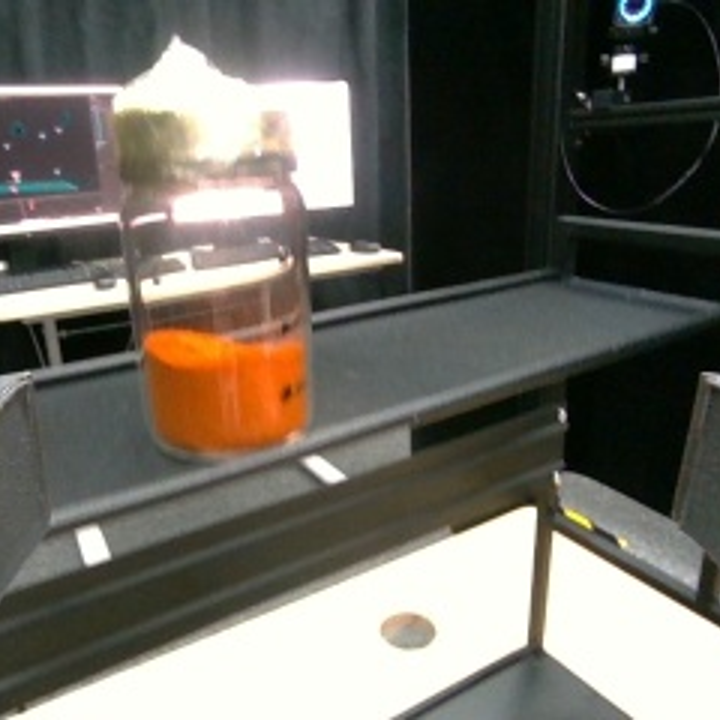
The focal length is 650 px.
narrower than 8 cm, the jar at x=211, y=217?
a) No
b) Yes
b) Yes
